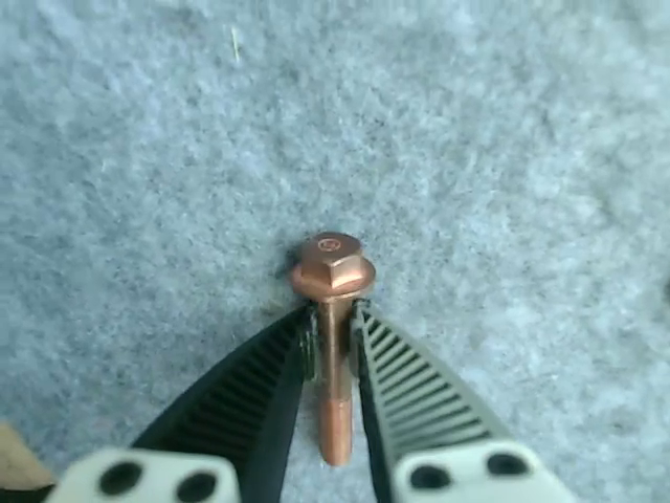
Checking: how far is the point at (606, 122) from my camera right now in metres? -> 0.107m
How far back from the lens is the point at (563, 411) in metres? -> 0.141m
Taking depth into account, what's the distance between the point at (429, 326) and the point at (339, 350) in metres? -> 0.026m
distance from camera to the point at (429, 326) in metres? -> 0.129m
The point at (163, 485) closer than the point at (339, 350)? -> yes
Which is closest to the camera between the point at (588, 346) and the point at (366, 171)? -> the point at (366, 171)
